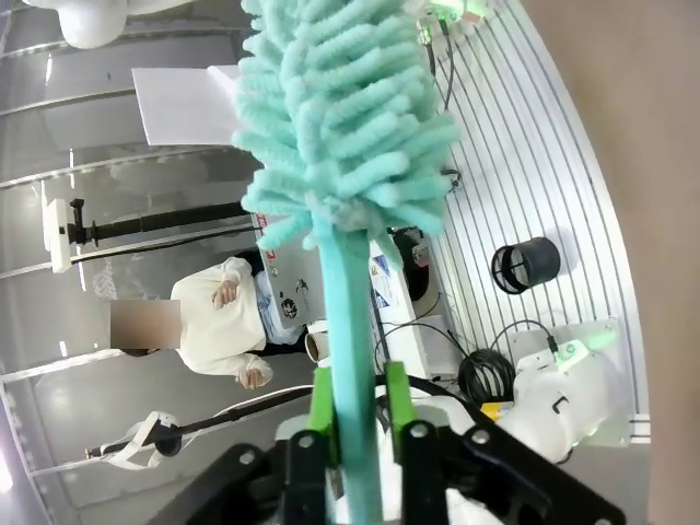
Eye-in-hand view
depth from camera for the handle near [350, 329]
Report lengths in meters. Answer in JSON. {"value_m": 0.13}
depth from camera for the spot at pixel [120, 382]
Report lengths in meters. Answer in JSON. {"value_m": 2.02}
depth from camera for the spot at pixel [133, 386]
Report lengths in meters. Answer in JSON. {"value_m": 2.05}
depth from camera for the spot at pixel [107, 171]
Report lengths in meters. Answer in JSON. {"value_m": 2.28}
